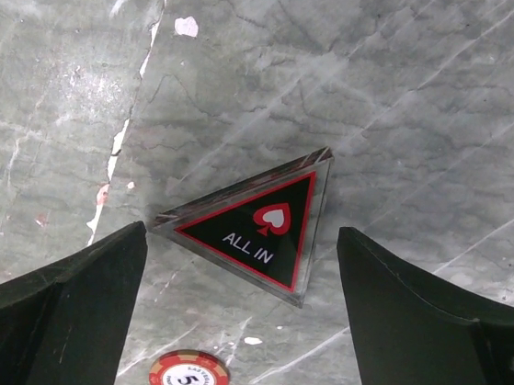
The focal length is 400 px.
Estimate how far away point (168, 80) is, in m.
0.130
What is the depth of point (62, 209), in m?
0.153
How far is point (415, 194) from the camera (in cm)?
15.2
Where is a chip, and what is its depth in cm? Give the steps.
Pixel: (189, 375)
Opposite edges: (149, 377), (229, 377)
Apparent size = 229 - 149 = 80 px
Real size ≈ 4.0 cm
Depth = focal length * real size / apparent size = 400 * 4.0 / 80 = 20.0 cm
